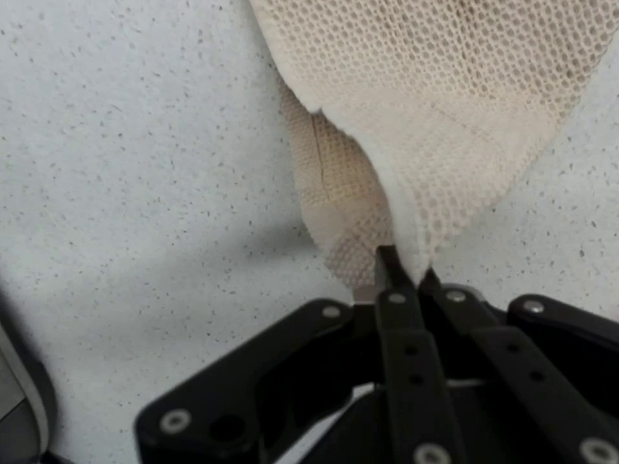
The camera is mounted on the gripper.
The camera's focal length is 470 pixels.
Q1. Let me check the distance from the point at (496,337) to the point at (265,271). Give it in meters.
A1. about 0.225m

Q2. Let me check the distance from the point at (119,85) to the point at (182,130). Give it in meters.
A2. about 0.044m

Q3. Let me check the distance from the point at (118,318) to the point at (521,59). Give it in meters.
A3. about 0.303m

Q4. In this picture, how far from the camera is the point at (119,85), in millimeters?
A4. about 278mm

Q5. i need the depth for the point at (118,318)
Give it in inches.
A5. about 13.3in

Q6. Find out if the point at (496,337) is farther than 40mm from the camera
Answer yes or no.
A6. yes

